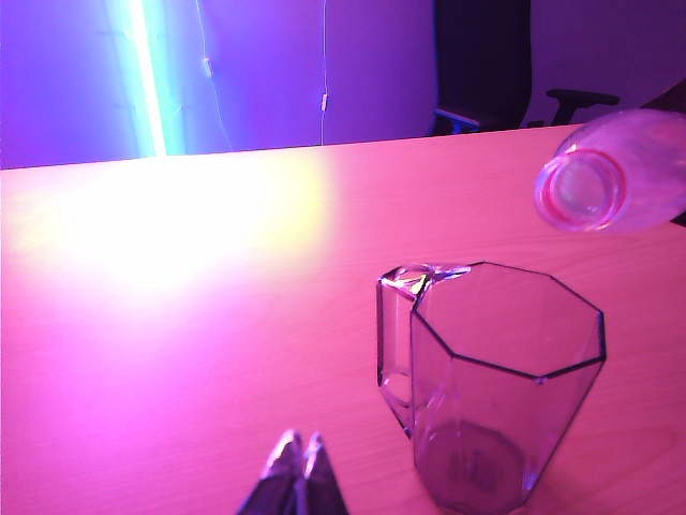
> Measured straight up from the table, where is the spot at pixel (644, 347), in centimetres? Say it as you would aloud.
Zero centimetres.
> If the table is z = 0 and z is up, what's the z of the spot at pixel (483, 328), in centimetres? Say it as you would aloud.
Seven centimetres.
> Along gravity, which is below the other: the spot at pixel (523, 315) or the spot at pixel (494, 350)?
The spot at pixel (494, 350).
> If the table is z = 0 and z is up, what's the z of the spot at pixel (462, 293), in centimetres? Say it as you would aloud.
Nine centimetres.
